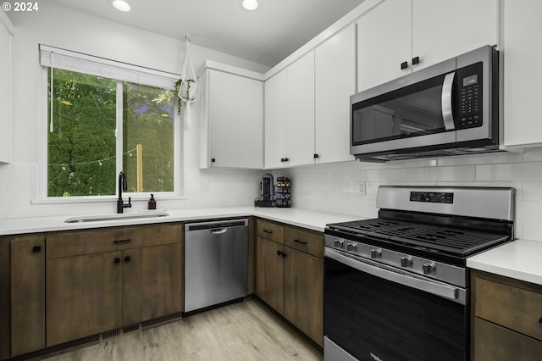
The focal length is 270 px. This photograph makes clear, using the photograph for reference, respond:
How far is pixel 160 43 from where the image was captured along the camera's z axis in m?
2.78

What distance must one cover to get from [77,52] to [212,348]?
2.75m

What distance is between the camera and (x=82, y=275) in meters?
1.89

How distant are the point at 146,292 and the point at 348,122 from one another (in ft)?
6.76

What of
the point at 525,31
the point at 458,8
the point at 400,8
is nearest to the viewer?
the point at 525,31

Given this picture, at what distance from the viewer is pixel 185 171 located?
114 inches

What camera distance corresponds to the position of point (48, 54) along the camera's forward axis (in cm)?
228

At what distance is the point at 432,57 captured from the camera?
1456mm

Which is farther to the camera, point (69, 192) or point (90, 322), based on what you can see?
point (69, 192)

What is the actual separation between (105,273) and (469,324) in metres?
2.20

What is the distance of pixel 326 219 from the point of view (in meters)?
2.06

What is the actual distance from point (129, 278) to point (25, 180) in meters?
1.19

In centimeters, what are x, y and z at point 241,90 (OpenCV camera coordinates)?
(-32, -98, 291)

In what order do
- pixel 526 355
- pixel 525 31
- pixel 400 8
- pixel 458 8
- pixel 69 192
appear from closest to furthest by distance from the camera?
1. pixel 526 355
2. pixel 525 31
3. pixel 458 8
4. pixel 400 8
5. pixel 69 192

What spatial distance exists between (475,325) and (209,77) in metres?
2.76

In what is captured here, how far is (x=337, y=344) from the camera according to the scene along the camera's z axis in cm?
160

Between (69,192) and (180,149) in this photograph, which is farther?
(180,149)

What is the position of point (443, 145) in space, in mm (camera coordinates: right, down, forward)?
(880, -179, 1361)

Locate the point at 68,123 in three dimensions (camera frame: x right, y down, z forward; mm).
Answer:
(-1840, -519, 2418)

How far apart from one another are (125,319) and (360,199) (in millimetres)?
2093

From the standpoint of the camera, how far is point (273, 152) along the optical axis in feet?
9.43

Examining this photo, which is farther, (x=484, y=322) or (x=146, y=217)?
(x=146, y=217)

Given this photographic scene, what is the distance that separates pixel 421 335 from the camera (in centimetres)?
117
